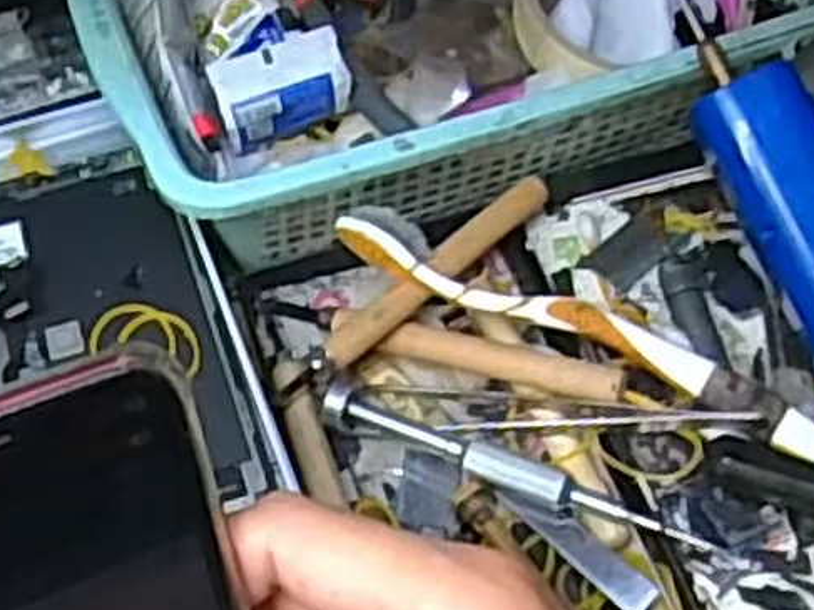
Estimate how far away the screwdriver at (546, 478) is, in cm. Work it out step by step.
Edge pixels: (320, 393), (738, 568)
Real size across the line of sight ≈ 13.8 cm
Size in the image = √((738 - 320)² + (568 - 393)²) = 453 px
Focal length ≈ 1230 px
Distance from the camera = focal length × real size / size in the image = 1230 × 13.8 / 453 = 37.5 cm
